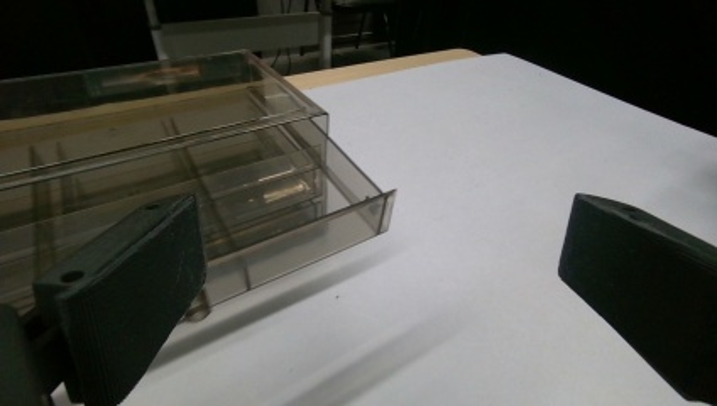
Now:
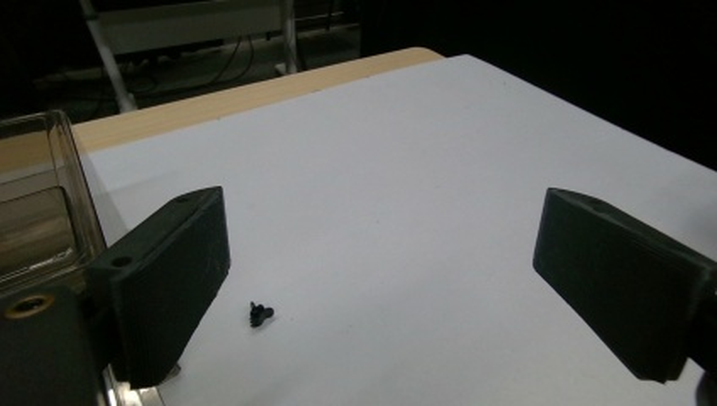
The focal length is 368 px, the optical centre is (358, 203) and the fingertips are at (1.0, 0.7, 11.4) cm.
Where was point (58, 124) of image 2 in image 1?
[252, 58]
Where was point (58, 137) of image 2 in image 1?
[254, 66]
